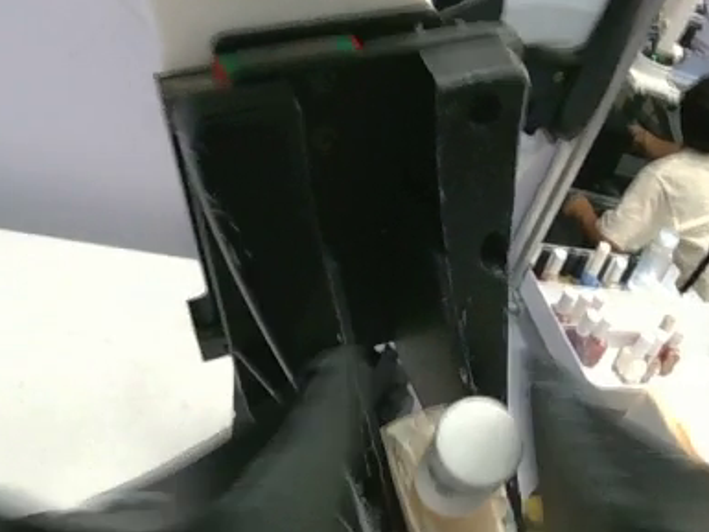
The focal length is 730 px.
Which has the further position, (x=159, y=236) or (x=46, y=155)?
(x=159, y=236)

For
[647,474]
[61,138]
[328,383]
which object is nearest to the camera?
[647,474]

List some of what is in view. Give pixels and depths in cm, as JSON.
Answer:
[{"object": "cap", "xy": [472, 446], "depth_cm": 13.8}]

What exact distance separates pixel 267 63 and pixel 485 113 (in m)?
0.04

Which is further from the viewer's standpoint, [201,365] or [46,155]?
[46,155]

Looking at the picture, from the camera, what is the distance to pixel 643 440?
93 mm

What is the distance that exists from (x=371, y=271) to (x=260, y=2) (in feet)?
0.19

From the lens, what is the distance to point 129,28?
2.252 ft

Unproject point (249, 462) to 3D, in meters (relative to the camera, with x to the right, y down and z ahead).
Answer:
(-0.013, 0.024, 0.090)

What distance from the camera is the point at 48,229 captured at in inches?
31.35

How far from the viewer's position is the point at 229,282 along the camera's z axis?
0.15 metres

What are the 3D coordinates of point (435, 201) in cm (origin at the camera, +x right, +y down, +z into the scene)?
(1.7, -1.3, 15.2)

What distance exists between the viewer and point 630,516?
0.07m

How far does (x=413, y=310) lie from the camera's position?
0.530 ft

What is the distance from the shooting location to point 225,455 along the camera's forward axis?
0.305 feet

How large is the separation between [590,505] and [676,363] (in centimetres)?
80.0

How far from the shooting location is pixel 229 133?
13.6 cm
